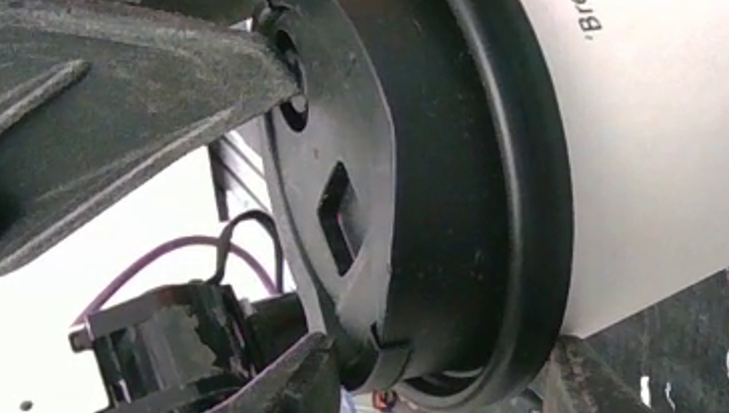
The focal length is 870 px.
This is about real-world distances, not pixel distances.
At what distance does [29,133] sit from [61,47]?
0.02m

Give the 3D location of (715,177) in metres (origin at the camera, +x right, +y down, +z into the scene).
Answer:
(0.060, -0.005, 0.142)

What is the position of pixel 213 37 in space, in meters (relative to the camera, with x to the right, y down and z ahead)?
(-0.025, -0.028, 0.153)

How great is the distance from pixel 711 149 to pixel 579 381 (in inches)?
2.02

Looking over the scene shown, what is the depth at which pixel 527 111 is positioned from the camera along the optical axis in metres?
0.12

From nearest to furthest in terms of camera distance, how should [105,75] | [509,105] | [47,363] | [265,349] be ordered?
1. [509,105]
2. [105,75]
3. [265,349]
4. [47,363]

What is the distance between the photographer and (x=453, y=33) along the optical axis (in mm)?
129

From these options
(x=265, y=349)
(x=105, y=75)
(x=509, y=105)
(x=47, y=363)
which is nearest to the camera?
(x=509, y=105)

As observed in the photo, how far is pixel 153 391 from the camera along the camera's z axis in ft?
1.47

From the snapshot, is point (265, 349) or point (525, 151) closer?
point (525, 151)

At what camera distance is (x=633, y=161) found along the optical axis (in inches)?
5.20

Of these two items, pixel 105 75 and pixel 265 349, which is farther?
pixel 265 349

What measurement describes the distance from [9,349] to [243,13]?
2.129ft

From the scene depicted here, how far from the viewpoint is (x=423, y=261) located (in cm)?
12.6

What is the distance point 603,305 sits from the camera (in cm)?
13.9

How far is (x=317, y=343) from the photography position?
141 millimetres

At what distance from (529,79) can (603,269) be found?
0.03 m

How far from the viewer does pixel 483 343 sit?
13.6 centimetres

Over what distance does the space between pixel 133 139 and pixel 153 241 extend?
2.080ft

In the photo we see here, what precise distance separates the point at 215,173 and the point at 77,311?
165mm

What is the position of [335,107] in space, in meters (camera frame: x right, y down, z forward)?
(-0.004, -0.016, 0.144)

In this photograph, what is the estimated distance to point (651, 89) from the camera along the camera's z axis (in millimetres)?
134

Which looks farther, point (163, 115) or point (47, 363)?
point (47, 363)
